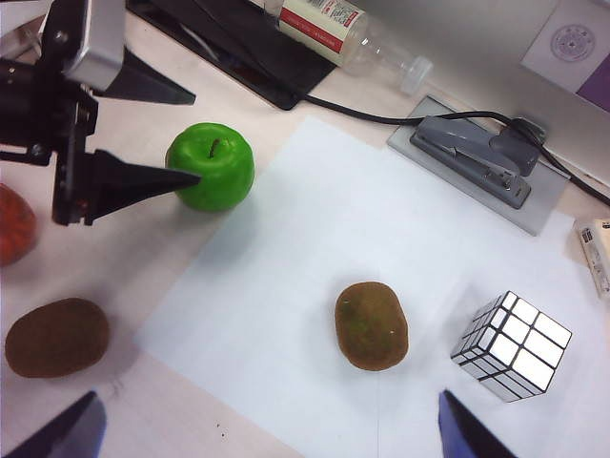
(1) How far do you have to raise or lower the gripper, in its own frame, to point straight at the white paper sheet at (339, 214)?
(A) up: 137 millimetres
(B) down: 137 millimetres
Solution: B
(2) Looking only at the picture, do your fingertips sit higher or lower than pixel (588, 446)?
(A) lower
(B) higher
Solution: B
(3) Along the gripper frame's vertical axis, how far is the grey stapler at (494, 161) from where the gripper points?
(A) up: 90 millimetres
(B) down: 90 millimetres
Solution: B
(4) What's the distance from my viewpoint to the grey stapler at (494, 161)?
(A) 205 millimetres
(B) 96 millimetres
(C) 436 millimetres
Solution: C
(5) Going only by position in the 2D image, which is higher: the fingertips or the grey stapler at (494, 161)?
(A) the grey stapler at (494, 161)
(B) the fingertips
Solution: A
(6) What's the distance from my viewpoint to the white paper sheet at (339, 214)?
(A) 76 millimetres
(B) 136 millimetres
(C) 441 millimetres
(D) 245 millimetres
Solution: C
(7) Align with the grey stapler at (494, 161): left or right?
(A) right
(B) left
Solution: A
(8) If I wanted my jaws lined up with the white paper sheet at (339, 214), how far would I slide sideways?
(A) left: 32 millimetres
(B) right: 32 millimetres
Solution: B
